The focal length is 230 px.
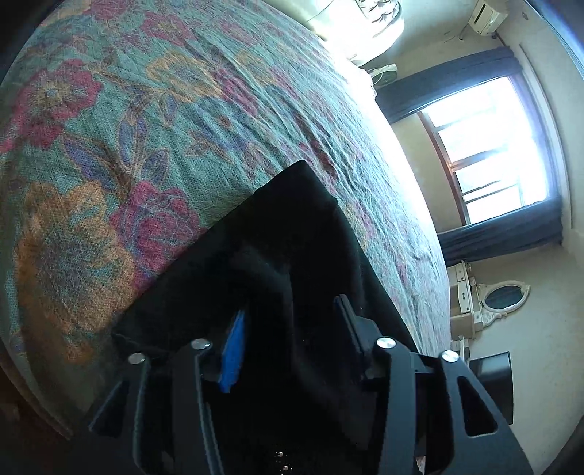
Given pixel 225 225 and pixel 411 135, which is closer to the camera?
pixel 225 225

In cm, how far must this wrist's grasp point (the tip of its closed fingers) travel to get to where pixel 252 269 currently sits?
3.1

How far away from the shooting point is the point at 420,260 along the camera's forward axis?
61.6 cm

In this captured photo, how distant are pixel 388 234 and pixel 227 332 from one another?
39.8 centimetres

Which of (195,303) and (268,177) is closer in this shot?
(195,303)

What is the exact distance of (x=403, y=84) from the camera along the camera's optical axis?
6.612 feet

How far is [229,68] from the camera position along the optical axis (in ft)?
0.60

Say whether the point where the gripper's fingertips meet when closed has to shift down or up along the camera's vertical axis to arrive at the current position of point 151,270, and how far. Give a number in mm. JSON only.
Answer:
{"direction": "up", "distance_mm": 21}

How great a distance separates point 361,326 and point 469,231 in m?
3.50

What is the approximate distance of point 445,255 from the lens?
109.97 inches

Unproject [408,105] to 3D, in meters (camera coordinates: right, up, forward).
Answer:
(1.469, 1.741, 2.145)

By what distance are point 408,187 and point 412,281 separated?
556mm

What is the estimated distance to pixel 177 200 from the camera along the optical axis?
114 millimetres

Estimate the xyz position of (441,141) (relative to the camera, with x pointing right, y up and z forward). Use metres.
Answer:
(2.098, 1.441, 2.384)

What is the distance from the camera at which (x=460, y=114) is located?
202.8 cm

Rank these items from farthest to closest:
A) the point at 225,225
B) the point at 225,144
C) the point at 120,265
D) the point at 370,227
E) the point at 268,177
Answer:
the point at 370,227 > the point at 268,177 > the point at 225,144 > the point at 225,225 > the point at 120,265

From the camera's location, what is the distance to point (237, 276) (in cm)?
12.5

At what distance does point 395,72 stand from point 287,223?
2774 millimetres

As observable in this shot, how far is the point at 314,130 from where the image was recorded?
29.0 cm

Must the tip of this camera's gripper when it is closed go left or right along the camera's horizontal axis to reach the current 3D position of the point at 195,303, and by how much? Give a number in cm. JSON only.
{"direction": "left", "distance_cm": 4.9}

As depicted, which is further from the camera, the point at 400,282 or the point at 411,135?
the point at 411,135

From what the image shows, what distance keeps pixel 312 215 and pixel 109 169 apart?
0.488 feet

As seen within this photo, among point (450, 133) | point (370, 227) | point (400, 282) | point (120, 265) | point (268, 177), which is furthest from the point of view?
point (450, 133)

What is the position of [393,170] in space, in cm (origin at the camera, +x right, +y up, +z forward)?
(35.7, 25.7, 69.9)

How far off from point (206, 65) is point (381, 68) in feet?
8.31

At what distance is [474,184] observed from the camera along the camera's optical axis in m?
2.40

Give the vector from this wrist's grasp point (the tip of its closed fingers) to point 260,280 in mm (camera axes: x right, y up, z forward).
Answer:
(-19, 13, 2)
